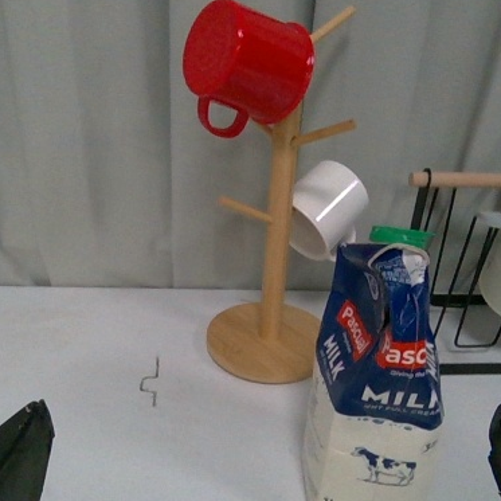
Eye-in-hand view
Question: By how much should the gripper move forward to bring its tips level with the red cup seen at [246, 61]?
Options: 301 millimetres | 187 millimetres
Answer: 301 millimetres

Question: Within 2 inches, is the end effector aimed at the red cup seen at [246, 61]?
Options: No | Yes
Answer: Yes

